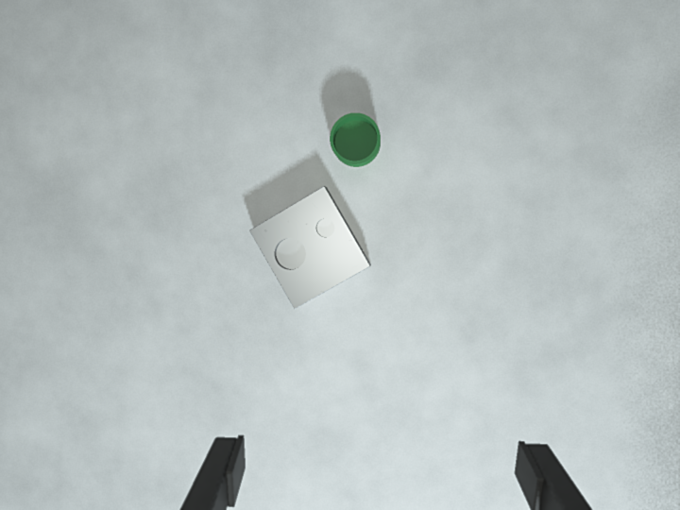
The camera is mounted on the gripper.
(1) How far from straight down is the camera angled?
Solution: 6°
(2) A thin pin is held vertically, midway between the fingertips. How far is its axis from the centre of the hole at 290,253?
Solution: 0.080 m
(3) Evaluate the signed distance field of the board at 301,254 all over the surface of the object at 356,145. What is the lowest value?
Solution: 0.022 m
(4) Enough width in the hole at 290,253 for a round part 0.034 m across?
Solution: no
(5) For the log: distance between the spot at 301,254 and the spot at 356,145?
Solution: 0.091 m
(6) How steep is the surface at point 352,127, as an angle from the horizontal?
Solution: 0°
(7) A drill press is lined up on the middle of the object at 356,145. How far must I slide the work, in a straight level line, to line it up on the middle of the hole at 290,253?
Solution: 0.096 m
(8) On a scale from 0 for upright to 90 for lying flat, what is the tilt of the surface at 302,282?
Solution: 90°
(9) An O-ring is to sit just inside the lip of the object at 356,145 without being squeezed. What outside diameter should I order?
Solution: 0.032 m
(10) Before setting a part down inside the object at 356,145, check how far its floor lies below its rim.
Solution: 0.015 m
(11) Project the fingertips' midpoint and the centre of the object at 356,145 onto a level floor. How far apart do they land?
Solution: 0.125 m
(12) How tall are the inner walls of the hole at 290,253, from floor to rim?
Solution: 0.007 m
